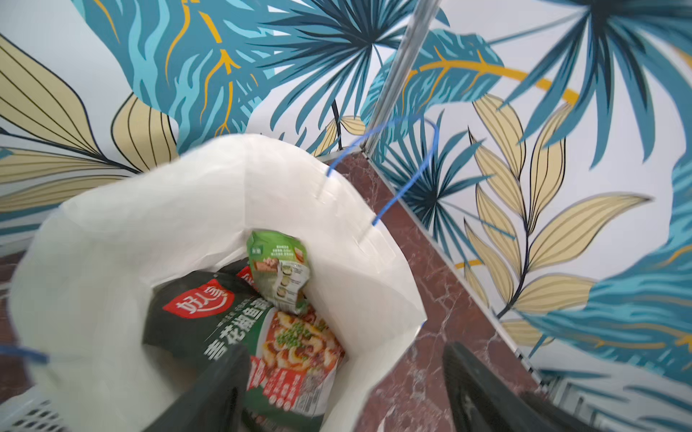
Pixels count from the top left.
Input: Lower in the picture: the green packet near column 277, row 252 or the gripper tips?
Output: The gripper tips
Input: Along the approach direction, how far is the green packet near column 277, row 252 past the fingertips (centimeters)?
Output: ~25.6 centimeters
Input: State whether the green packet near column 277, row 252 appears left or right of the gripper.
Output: Left
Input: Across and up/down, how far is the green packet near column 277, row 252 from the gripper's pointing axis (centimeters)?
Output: 10.8 centimeters left / 13.6 centimeters down
